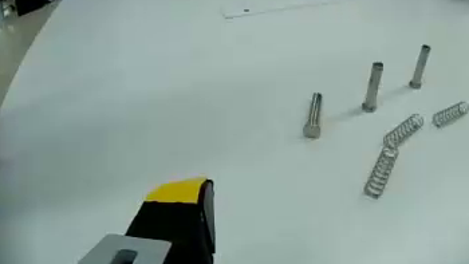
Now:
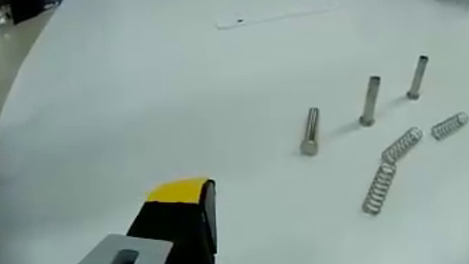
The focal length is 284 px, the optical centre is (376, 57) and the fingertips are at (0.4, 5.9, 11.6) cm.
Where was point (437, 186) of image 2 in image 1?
[437, 173]
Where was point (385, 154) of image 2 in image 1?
[386, 139]
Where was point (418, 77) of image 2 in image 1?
[421, 66]
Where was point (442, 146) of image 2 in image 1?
[443, 134]
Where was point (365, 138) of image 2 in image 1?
[366, 123]
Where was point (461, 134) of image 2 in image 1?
[462, 123]
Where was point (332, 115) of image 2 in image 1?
[335, 101]
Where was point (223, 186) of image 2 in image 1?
[222, 180]
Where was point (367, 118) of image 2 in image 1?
[370, 104]
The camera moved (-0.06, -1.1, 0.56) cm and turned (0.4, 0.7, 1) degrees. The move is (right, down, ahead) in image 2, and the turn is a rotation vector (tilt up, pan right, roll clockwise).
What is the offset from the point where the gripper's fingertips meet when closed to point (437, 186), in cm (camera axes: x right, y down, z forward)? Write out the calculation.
Same point in image 1: (437, 173)
Lens distortion: too large to triangulate
Depth by eye ≈ 23.9 cm
Right of the camera ≈ 5.7 cm
Down from the camera ≈ 12.0 cm
Offset = (right, down, depth) - fingertips = (5.7, 12.0, 23.9) - (0.4, 5.9, 11.6) = (5.3, 6.1, 12.3) cm
Between the fingers? no
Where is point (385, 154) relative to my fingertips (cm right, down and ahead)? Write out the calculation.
Same point in image 1: (386, 139)
Lens distortion: too large to triangulate
Depth by eye ≈ 25.8 cm
Right of the camera ≈ 0.9 cm
Down from the camera ≈ 9.3 cm
Offset = (right, down, depth) - fingertips = (0.9, 9.3, 25.8) - (0.4, 5.9, 11.6) = (0.5, 3.4, 14.2) cm
Between the fingers? no
